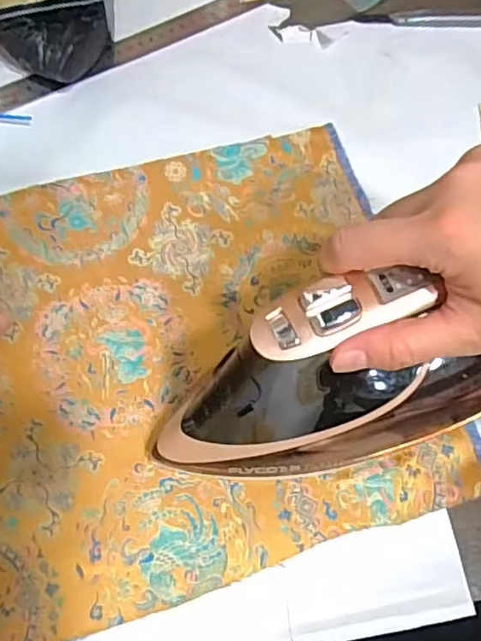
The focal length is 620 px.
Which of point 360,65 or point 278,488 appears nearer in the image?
point 278,488

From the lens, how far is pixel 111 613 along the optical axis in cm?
33.2

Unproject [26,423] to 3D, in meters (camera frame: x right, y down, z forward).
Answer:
(-0.135, 0.065, 0.379)

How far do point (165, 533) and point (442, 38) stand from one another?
459 mm

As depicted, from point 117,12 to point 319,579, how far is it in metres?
0.470

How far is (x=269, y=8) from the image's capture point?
0.559m

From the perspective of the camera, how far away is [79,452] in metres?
0.374

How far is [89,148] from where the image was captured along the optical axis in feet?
1.590

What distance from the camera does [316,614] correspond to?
1.105 ft

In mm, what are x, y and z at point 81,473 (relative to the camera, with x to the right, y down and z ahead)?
(-97, 94, 368)

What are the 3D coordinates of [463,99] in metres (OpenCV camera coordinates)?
(0.177, -0.174, 0.518)

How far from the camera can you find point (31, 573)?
0.338 m

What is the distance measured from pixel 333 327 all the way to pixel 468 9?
421 mm

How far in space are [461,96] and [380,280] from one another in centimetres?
30.3

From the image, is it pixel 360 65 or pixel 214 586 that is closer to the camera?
pixel 214 586

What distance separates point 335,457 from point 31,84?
0.379 m

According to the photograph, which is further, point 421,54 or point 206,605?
point 421,54

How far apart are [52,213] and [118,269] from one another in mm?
67

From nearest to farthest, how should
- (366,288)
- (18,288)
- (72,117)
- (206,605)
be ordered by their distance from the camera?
(366,288) < (206,605) < (18,288) < (72,117)

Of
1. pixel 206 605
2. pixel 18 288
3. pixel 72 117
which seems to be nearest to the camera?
pixel 206 605

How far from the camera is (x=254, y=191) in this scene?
0.470 metres

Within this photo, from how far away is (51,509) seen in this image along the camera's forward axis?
0.357 metres

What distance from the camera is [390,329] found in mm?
270
